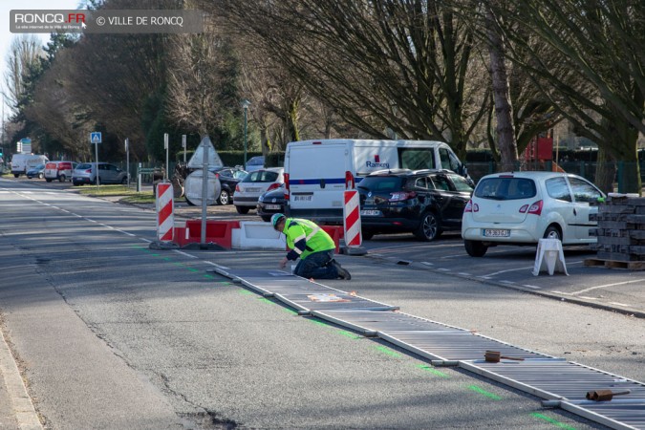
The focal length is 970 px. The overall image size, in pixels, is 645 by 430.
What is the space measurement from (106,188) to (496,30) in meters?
43.6

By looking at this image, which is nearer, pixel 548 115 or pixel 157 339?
pixel 157 339

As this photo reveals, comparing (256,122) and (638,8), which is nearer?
(638,8)

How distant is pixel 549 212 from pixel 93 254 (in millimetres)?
8875

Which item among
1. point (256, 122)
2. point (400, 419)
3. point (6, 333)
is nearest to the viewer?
point (400, 419)

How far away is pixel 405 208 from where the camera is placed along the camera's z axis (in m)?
22.3

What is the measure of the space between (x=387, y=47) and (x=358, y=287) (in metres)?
18.9

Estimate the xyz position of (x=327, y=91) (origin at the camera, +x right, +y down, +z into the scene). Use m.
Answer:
(0.17, -4.44, 34.72)

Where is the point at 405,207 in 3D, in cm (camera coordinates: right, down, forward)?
(192, -17, 2233)

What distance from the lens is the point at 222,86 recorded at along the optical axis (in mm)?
61375

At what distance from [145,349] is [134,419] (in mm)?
2642

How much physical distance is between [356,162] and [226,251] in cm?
575

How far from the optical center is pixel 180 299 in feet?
41.7

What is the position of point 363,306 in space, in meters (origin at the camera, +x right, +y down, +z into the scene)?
(0.51, 1.14, 12.12)

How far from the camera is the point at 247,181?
35.3m

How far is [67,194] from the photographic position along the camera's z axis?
5544cm

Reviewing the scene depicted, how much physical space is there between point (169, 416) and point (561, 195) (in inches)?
534

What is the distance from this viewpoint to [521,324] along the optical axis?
11.4 metres

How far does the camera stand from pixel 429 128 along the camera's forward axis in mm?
32625

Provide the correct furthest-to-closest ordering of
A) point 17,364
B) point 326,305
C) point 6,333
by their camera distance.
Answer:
point 326,305 → point 6,333 → point 17,364

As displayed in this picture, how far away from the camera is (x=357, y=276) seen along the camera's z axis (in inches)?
617

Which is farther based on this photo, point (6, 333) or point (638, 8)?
point (638, 8)

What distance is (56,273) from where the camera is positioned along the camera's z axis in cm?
1569
